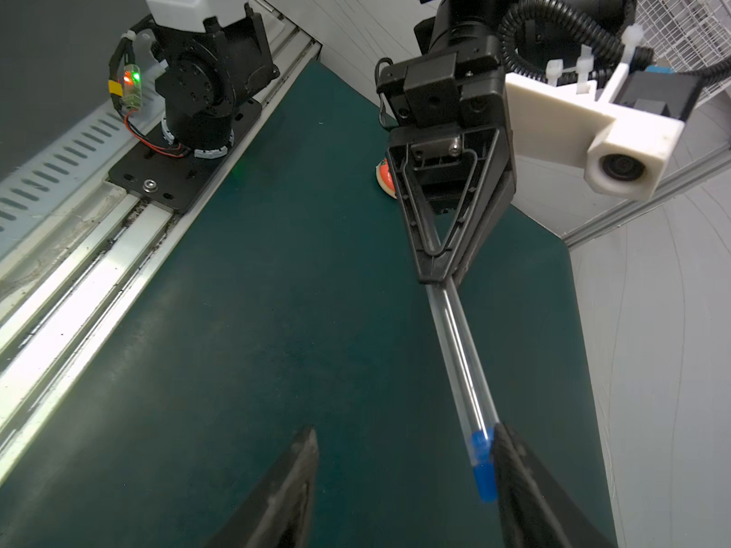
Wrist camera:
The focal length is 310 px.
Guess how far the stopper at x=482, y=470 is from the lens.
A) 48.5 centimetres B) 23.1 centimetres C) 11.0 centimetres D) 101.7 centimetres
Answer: C
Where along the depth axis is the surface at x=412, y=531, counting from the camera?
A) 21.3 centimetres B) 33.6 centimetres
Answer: B
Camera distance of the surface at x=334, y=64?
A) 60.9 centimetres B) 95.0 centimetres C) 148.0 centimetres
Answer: A
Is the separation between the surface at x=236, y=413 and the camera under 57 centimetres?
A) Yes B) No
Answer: A
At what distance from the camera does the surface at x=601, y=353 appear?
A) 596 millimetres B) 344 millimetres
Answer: A
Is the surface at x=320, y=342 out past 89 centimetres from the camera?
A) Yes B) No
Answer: B
